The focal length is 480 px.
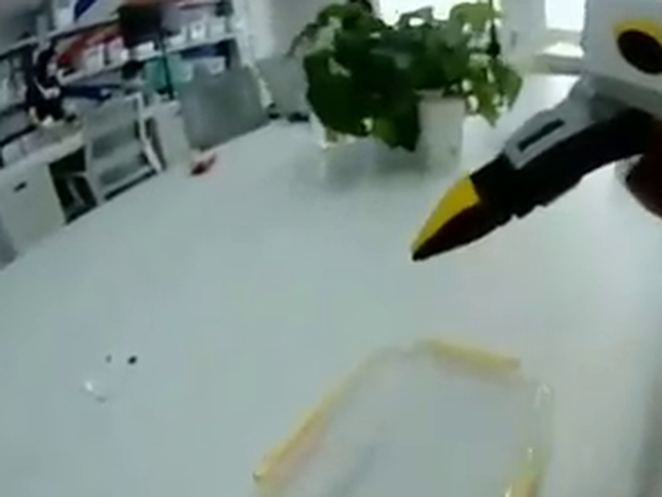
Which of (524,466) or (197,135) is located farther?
(197,135)

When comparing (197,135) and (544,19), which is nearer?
(197,135)

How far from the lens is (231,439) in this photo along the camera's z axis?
31.5cm

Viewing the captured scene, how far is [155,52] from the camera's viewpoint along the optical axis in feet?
13.331

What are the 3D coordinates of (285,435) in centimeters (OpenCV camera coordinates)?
(-3.6, 12.6, 31.0)

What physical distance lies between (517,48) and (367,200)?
5235 millimetres

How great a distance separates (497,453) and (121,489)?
26.3 cm

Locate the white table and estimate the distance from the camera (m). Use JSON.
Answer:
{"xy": [54, 480], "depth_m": 0.300}

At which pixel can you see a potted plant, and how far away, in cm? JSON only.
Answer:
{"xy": [401, 66], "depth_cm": 65.3}

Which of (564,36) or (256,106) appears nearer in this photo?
(256,106)

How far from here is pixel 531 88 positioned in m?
1.397

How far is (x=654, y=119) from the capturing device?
17.8 cm

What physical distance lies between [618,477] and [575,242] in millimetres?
308

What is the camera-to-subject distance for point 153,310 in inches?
19.89

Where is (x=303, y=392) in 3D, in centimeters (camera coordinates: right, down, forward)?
(-2.3, 10.6, 34.5)

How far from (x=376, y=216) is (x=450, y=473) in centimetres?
40.5

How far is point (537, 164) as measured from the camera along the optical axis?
0.205m

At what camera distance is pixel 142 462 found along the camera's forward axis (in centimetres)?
30.8

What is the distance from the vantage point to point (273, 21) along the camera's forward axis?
630.1 centimetres
